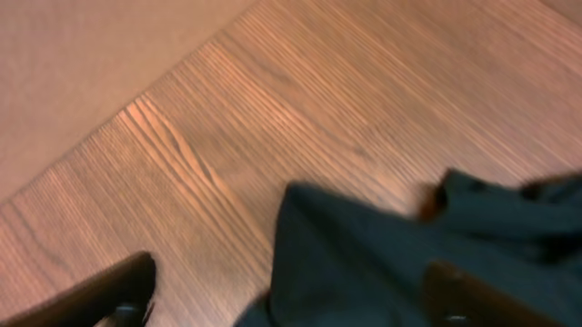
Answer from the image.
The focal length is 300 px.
find the forward offset of the black fabric at 355,252 from the fingertips along the gripper's axis
(Unit: cm) Answer in JSON. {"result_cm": 12.3}
The black fabric at 355,252 is on the left or the right of the end effector? Answer in JSON. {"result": "right"}
